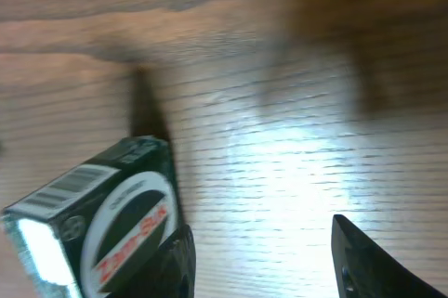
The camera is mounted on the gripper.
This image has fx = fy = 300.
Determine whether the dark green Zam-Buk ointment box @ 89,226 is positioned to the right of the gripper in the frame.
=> No
